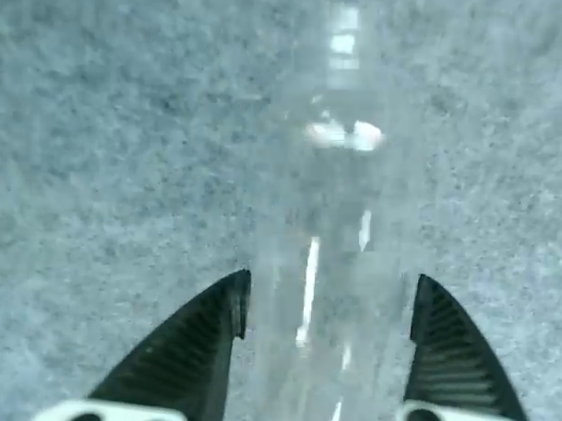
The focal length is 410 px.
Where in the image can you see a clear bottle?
(331, 208)

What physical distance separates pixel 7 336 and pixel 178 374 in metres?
0.108

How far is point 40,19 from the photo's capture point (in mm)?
117

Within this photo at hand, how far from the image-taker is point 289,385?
16.0 cm

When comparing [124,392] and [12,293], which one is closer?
[124,392]

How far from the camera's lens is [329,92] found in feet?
0.400

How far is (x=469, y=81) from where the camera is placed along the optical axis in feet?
0.394

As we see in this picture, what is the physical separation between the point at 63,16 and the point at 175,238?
0.235 feet

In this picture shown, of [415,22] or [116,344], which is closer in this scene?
[415,22]

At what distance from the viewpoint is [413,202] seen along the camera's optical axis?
0.439ft

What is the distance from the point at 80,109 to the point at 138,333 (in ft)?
0.266

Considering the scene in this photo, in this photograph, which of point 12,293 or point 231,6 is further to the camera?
point 12,293

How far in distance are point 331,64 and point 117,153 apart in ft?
0.230

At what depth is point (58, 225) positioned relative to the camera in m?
0.139

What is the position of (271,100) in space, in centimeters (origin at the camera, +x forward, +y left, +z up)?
(12.3, 0.3, 3.3)

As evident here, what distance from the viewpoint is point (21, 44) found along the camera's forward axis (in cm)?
11.9

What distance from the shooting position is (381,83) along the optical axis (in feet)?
0.396

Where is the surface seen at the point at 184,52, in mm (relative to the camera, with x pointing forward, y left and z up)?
(119, 27, 45)
